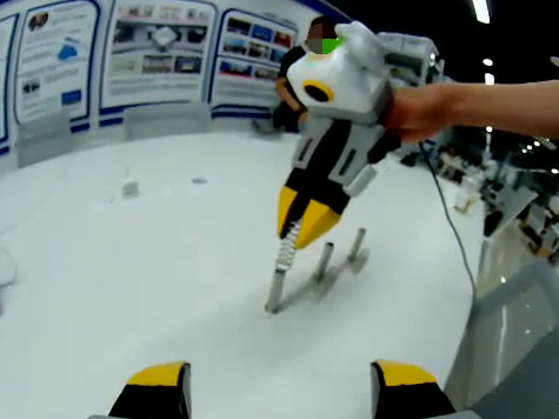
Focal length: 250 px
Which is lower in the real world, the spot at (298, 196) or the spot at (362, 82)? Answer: It's the spot at (298, 196).
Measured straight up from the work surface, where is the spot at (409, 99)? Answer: It's 0.246 metres up.
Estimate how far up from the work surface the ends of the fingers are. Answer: The drop is 0.102 metres.
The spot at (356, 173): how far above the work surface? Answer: It's 0.168 metres up.
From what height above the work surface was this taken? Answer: The camera is at 0.214 metres.
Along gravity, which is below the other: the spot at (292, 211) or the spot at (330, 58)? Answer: It's the spot at (292, 211).
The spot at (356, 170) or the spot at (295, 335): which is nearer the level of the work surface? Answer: The spot at (295, 335) is lower.
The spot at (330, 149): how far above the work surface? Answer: It's 0.174 metres up.
